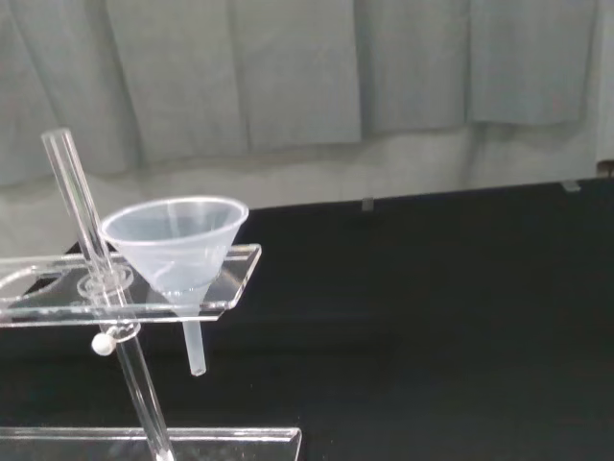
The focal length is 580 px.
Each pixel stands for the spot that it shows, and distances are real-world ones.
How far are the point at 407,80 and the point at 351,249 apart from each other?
535 millimetres

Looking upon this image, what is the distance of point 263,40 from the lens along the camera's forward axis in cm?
115.4

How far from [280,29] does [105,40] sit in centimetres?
36.7

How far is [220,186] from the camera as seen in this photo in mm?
1357

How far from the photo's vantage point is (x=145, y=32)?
3.859 feet

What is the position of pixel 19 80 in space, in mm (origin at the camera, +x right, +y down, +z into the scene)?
(-620, -324, 1266)

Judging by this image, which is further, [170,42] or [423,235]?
[170,42]

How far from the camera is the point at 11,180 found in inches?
54.02

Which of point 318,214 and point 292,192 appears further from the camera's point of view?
point 292,192

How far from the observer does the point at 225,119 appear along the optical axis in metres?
1.24

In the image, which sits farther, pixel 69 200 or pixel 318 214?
pixel 318 214

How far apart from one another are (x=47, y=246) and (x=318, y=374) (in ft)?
3.77

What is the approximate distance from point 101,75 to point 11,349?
0.72m

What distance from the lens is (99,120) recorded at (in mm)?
1260

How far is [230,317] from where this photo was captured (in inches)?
26.39

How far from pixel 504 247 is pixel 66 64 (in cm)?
95.6

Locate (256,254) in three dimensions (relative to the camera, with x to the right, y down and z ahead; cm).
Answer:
(-3.6, 1.5, 39.5)

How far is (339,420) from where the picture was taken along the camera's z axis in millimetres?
502

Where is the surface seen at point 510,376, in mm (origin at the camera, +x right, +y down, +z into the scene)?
(178, 128, 522)

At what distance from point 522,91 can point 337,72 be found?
36.2cm

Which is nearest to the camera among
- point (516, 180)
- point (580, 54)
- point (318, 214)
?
point (318, 214)

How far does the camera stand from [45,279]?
15.44 inches

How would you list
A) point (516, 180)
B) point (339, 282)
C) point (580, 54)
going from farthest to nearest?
point (516, 180) → point (580, 54) → point (339, 282)
